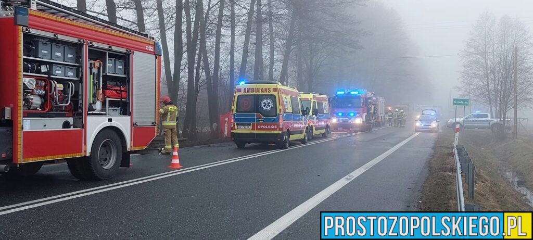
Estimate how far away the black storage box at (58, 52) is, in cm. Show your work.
Opposite edges: (57, 43), (57, 61)
True size ≈ 27.7 cm
Apparent size = 61 − 43 = 18 px
Focal length ≈ 420 px
Distance from the camera = focal length × true size / apparent size = 420 × 27.7 / 18 = 646.3 cm
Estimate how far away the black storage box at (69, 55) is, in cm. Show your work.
Opposite edges: (70, 46), (70, 62)
True size ≈ 28.3 cm
Apparent size = 62 − 46 = 16 px
Distance from the camera = focal length × true size / apparent size = 420 × 28.3 / 16 = 742.9 cm
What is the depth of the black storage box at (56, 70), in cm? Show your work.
Opposite edges: (48, 70), (65, 70)
True size ≈ 26.2 cm
Apparent size = 65 − 48 = 17 px
Distance from the camera = focal length × true size / apparent size = 420 × 26.2 / 17 = 647.3 cm
